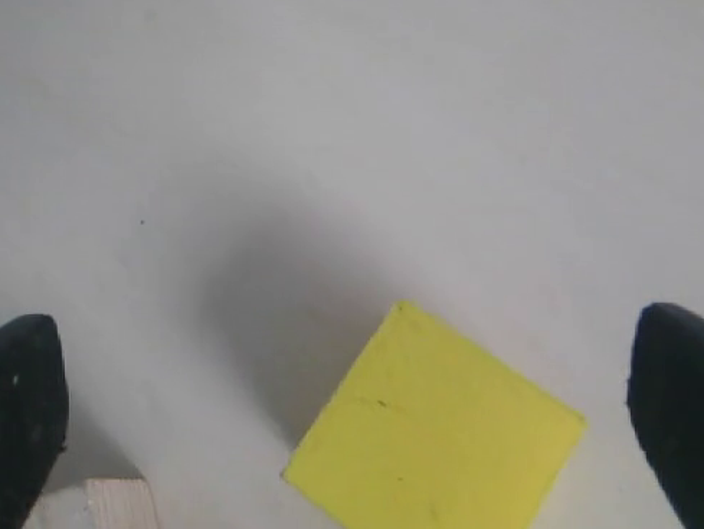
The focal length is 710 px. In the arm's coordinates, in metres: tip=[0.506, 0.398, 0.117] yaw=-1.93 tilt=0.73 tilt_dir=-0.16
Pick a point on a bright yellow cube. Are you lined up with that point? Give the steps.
Bright yellow cube: at (436, 443)
Going straight down, the gripper lands at: (391, 389)
Error right in the image ≈ 0.012 m
Error up in the image ≈ -0.014 m
Image right, in the arm's axes = (cos(yaw), sin(yaw)) = (cos(-1.93), sin(-1.93)) = (-0.352, -0.936)
Image up, in the arm's axes = (-sin(yaw), cos(yaw)) = (0.936, -0.352)
Move = error right × image right + error up × image up = 0.012 × (-0.352, -0.936) + (-0.014) × (0.936, -0.352) = (-0.017, -0.006) m
Goal = tip + move = (0.506, 0.398) + (-0.017, -0.006) = (0.489, 0.392) m
Length of the move = √((-0.017)² + (-0.006)²) = 0.018 m
Lined up (within 0.02 m)? 0.018 < 0.02, so yes
